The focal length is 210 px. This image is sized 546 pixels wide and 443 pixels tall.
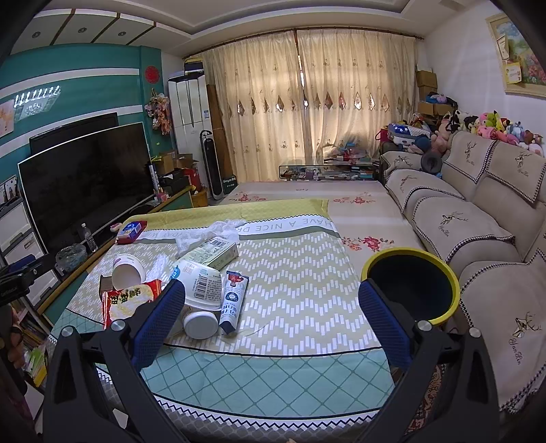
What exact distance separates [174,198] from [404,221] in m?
2.23

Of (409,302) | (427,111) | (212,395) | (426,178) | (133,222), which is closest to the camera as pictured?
(212,395)

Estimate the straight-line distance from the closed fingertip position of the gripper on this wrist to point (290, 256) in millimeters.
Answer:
287

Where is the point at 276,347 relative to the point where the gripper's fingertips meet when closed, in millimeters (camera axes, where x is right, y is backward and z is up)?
(6, -110, -126)

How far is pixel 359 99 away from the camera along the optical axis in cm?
229.8

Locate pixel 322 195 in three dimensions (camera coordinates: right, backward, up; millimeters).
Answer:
(541, -2129, 294)

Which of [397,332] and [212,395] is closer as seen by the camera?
[397,332]

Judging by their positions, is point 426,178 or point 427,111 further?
point 427,111

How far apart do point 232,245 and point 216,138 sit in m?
2.72

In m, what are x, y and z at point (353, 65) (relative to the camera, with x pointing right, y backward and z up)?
(1.105, -2.050, 2.112)

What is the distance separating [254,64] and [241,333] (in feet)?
10.47

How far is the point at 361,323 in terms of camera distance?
0.25 metres

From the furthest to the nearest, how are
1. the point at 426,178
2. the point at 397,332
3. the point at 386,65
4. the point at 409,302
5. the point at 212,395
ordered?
the point at 386,65
the point at 426,178
the point at 409,302
the point at 212,395
the point at 397,332

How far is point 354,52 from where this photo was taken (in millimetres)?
1944

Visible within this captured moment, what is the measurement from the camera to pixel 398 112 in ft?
7.20

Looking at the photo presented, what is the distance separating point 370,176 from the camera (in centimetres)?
239.1

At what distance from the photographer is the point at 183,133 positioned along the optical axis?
246.8 cm

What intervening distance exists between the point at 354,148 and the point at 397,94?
1060 millimetres

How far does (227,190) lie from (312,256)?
259.6 centimetres

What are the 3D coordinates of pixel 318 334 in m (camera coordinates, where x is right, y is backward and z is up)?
(0.064, -0.250, -0.150)

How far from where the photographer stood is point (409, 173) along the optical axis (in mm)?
1552

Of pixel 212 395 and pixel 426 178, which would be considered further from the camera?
pixel 426 178

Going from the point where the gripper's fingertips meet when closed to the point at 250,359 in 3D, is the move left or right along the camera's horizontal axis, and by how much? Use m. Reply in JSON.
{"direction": "left", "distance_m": 0.027}

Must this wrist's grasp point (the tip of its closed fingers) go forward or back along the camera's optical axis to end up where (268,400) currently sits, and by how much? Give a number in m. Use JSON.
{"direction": "forward", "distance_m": 0.044}

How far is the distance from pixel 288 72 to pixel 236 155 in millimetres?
1483

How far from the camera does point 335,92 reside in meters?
2.35

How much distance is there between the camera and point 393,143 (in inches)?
79.11
